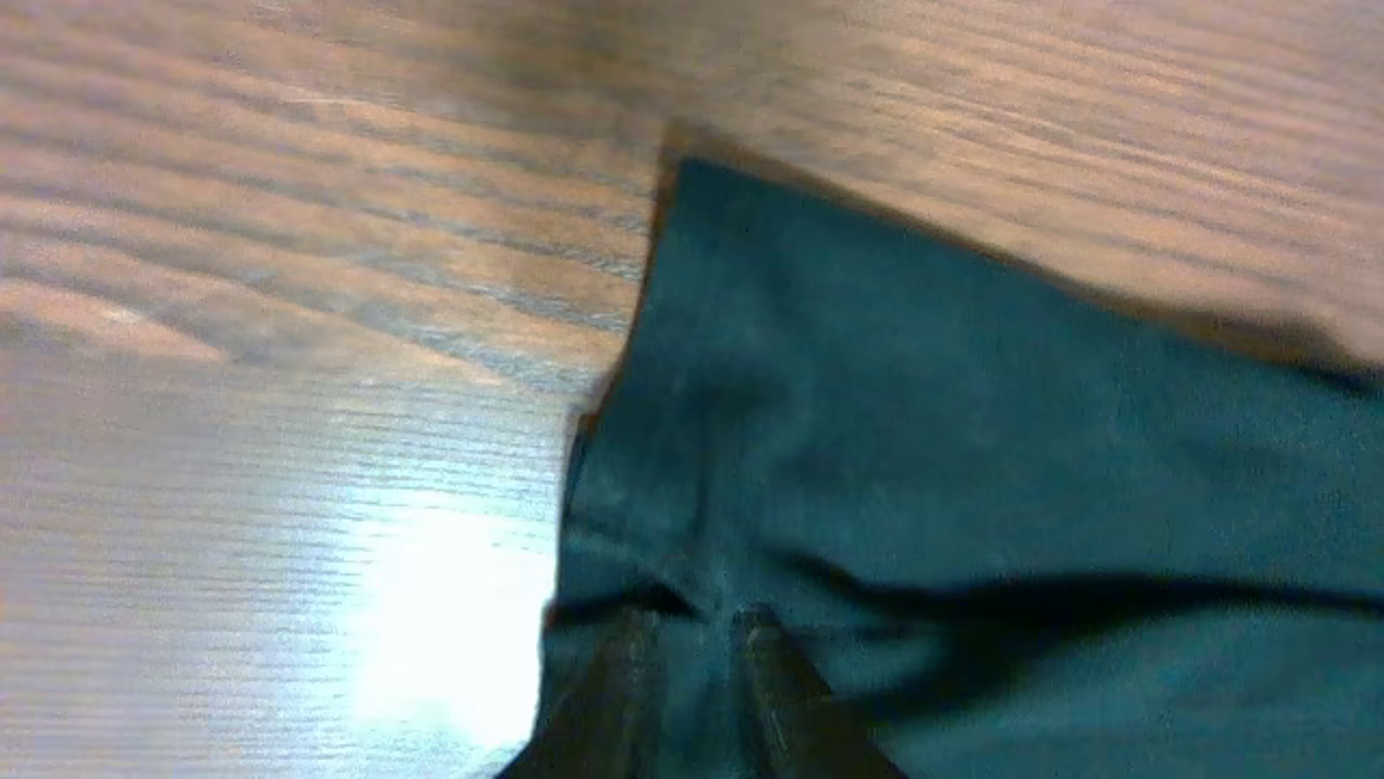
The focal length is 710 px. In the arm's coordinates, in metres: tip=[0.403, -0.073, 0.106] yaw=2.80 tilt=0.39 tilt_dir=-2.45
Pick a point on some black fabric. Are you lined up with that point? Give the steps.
Black fabric: at (1041, 507)
Where the gripper would land: (613, 459)
Gap right in the picture ≈ 0.142 m
Gap up in the picture ≈ -0.022 m
Picture right, in the arm's axes = (cos(yaw), sin(yaw)) = (cos(2.80), sin(2.80)) = (-0.942, 0.335)
Picture up, in the arm's axes = (-sin(yaw), cos(yaw)) = (-0.335, -0.942)
Move = gap right × picture right + gap up × picture up = 0.142 × (-0.942, 0.335) + (-0.022) × (-0.335, -0.942) = (-0.126, 0.068) m
Target = tip + move = (0.403, -0.073) + (-0.126, 0.068) = (0.277, -0.005) m
Distance to move = √((-0.126)² + 0.068²) = 0.143 m
Lined up (within 0.02 m)? 0.143 ≥ 0.02, so no
